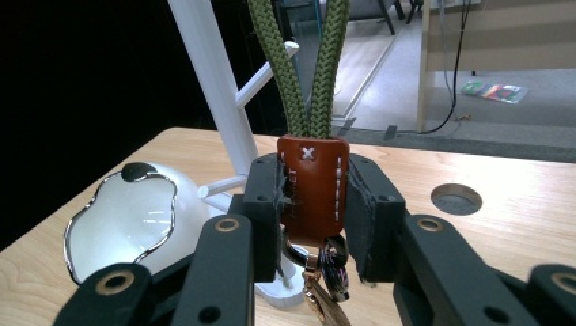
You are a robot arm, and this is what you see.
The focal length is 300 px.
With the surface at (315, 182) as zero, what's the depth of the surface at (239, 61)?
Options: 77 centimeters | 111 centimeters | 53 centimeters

111 centimeters

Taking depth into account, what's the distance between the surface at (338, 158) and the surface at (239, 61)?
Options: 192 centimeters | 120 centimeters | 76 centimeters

120 centimeters

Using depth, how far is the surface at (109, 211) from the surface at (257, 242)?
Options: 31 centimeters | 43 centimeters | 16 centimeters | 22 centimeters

31 centimeters

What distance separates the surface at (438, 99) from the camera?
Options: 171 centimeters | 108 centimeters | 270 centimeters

171 centimeters

